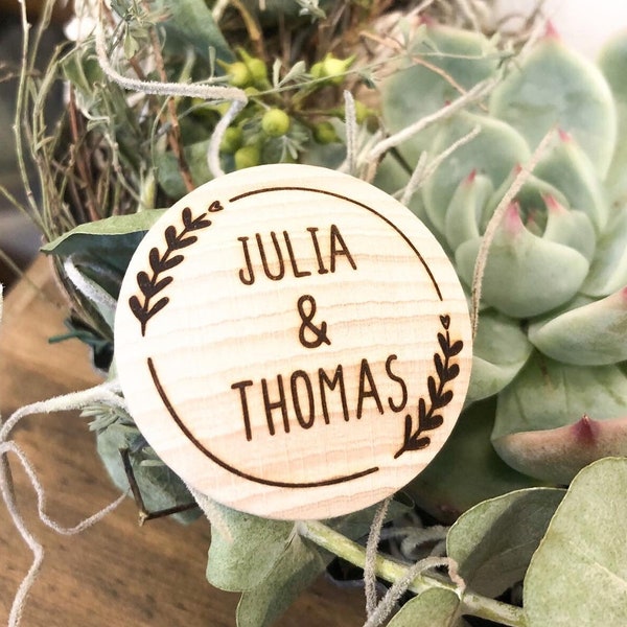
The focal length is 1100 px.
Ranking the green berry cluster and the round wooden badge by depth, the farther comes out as the green berry cluster.
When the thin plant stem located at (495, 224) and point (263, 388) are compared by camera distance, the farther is the thin plant stem located at (495, 224).
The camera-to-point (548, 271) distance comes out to 171 millimetres.
